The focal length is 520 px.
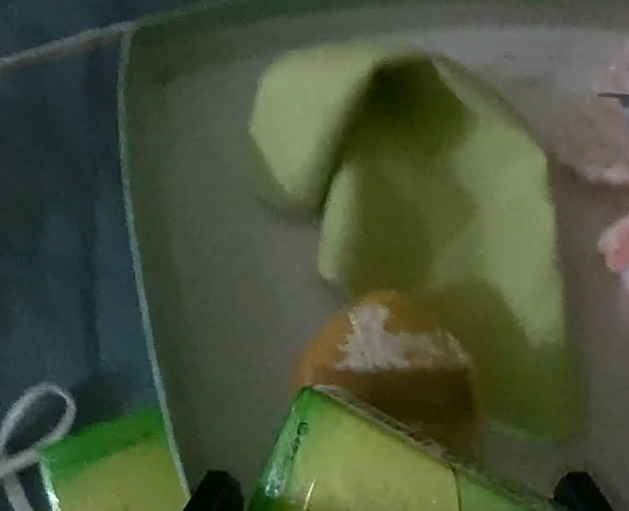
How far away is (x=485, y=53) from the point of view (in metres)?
0.190

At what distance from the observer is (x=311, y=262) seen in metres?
0.156

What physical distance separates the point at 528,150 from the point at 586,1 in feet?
0.346

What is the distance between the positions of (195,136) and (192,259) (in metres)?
0.045

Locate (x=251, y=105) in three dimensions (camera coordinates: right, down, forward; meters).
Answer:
(-0.023, -0.053, 0.178)

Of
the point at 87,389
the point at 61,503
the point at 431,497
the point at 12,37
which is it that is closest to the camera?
the point at 431,497

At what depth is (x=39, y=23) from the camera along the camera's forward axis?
20.4cm

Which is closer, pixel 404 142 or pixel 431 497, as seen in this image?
pixel 431 497

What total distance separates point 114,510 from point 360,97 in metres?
0.126

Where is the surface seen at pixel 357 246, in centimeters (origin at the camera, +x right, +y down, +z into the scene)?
(1.2, -0.3, 14.6)

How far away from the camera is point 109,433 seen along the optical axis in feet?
0.399

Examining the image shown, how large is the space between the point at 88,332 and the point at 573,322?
0.504 ft

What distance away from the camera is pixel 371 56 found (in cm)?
13.4

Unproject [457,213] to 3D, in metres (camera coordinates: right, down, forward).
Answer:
(0.044, -0.014, 0.156)

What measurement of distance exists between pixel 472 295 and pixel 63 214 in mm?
139

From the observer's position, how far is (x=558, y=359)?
0.139m

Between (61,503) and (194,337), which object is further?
(194,337)

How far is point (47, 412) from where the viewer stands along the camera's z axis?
5.58 inches

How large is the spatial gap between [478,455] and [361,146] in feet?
0.313

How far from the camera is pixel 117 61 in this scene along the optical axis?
0.191 metres

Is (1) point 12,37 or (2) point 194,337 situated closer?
(2) point 194,337

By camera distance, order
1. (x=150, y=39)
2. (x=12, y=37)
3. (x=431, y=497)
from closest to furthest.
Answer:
(x=431, y=497)
(x=150, y=39)
(x=12, y=37)

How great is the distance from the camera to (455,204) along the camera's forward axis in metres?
0.157
